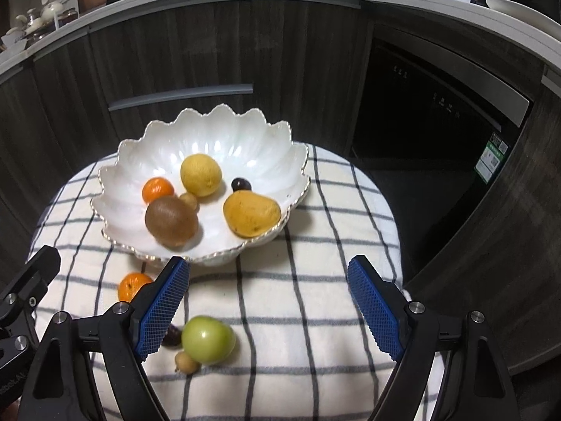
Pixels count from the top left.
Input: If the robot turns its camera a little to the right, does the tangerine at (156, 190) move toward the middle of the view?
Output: No.
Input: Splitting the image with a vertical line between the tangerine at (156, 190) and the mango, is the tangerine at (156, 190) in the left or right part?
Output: Left.
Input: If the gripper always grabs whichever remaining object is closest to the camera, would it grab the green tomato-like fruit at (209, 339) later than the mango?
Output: No.
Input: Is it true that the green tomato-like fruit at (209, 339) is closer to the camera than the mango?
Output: Yes.
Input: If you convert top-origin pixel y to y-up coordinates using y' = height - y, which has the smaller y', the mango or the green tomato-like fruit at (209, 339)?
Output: The green tomato-like fruit.
